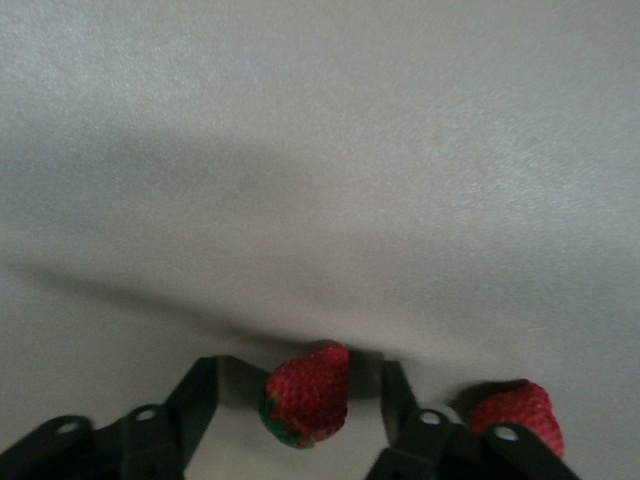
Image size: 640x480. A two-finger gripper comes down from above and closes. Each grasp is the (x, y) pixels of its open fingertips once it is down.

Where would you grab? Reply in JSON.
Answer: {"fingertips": [[237, 378], [369, 386]]}

